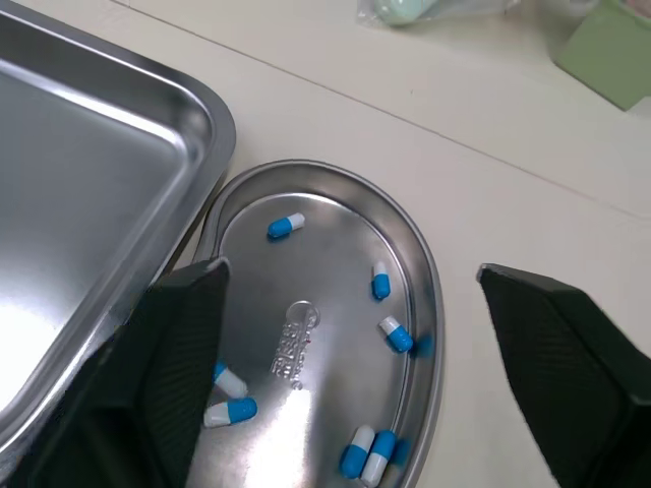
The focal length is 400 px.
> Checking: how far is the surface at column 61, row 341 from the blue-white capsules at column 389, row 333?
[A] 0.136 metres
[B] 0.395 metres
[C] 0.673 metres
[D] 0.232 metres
A
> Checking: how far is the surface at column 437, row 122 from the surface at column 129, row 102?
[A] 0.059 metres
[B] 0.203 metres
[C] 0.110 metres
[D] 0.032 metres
B
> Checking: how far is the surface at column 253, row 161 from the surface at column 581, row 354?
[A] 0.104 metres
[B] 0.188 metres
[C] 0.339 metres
B
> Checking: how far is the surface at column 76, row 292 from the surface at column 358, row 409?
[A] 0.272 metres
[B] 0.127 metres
B
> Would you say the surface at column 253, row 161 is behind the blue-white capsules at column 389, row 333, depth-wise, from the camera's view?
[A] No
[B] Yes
B
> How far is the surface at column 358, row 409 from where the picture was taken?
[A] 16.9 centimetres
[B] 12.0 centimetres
A
